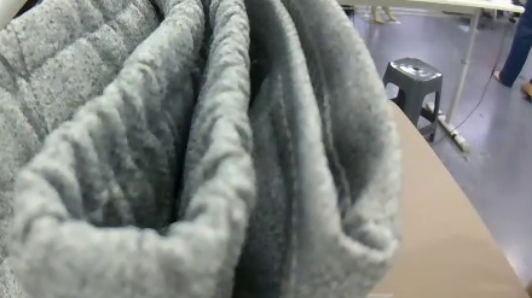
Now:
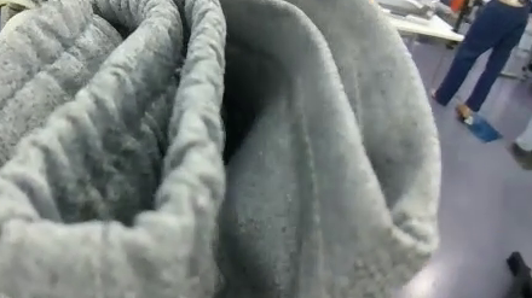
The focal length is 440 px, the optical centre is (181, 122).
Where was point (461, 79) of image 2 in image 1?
[523, 57]
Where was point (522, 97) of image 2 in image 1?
out of view
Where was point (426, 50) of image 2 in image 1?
[483, 35]
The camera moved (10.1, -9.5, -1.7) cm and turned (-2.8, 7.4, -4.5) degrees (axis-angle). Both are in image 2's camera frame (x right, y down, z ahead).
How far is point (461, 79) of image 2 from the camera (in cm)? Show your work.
Match in image 1: (523, 57)
Lens distortion: too large to triangulate
Depth by eye ≈ 278.5 cm
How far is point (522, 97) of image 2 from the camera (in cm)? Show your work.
Match in image 1: out of view, so can't triangulate
Depth by eye ≈ 340.6 cm
